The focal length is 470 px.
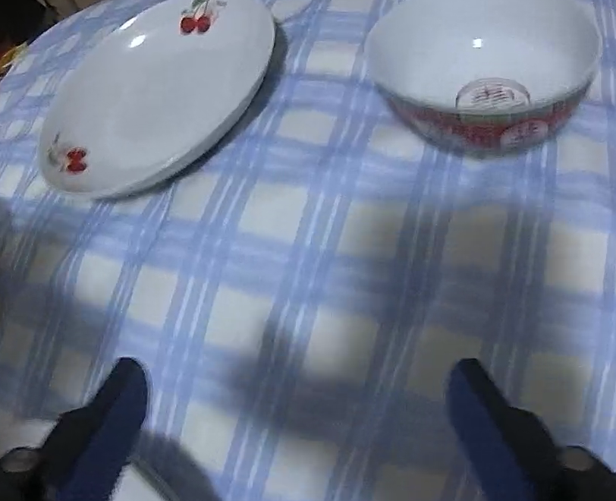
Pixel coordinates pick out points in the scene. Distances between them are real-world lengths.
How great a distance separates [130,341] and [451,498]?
0.17m

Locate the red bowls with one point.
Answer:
(482,75)

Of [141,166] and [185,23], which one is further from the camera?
[185,23]

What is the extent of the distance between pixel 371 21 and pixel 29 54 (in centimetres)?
42.9

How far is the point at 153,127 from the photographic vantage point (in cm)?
29.6

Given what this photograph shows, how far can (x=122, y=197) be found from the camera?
0.28 meters

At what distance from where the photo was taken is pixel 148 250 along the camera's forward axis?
245mm

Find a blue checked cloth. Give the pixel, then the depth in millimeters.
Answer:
[414, 307], 198 millimeters

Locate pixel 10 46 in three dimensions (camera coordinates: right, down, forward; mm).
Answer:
(-699, -476, 860)

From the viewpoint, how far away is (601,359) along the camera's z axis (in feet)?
0.54

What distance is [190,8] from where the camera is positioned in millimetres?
322

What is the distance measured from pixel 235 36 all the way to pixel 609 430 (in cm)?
32.4

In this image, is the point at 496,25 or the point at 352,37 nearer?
the point at 496,25

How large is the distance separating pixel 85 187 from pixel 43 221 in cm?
4.6

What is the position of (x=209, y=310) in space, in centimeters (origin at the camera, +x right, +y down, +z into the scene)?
(-4.8, 2.9, 22.3)

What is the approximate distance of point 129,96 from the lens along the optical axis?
32.1cm

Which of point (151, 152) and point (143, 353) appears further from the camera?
point (151, 152)

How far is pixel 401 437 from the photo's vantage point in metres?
0.18

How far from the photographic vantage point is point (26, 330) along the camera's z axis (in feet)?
0.84
